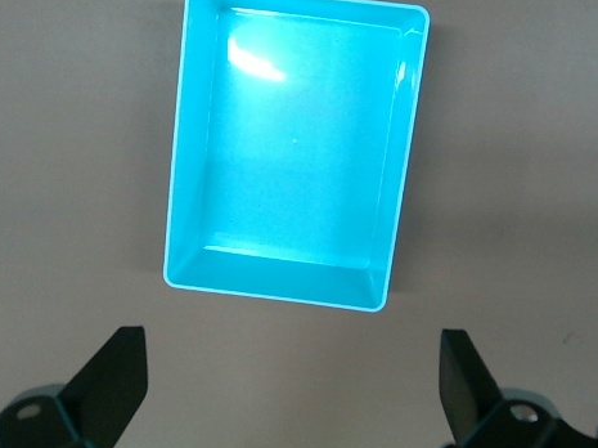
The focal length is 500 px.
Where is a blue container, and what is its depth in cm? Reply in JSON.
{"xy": [299, 86], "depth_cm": 59.6}
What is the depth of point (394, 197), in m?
0.55
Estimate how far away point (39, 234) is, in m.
0.63
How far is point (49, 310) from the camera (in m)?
0.65
